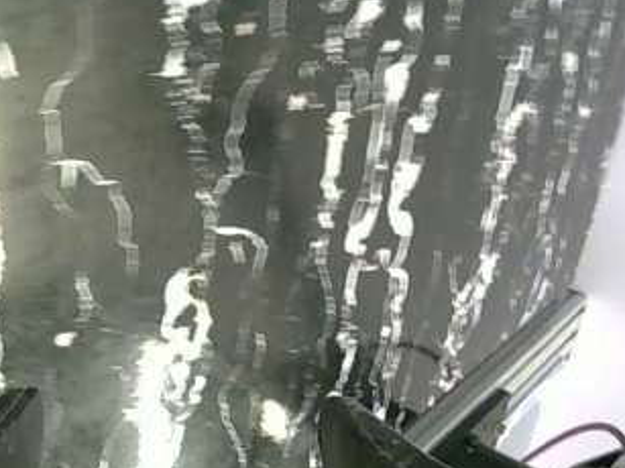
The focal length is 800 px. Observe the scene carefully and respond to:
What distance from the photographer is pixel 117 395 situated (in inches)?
11.38

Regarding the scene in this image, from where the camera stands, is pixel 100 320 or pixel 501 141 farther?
pixel 501 141

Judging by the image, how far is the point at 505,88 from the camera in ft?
1.677

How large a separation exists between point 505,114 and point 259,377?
0.826 feet

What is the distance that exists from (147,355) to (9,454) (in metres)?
0.182

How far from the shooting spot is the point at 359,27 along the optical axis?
35.0 cm

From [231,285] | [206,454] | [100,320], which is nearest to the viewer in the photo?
[100,320]

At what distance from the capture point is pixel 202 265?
1.014 ft

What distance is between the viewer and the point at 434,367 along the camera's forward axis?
0.572m

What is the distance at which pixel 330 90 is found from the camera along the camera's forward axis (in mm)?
347

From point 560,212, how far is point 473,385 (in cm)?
16.2

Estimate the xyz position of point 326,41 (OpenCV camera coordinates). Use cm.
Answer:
(0.5, -7.7, 33.3)

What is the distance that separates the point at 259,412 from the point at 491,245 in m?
0.260

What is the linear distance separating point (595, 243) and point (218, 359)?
0.631m

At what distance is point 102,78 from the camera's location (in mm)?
238

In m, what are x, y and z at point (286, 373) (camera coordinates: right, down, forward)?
(-0.014, 0.070, 0.394)

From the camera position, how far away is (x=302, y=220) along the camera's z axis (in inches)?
14.21

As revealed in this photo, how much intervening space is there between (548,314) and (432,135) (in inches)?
16.79

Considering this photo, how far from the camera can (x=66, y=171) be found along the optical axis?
237mm

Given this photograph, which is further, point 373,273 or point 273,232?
point 373,273

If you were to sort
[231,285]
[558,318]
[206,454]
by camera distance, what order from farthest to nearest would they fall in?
[558,318] → [206,454] → [231,285]

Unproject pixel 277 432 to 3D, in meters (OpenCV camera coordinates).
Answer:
(-0.018, 0.103, 0.406)
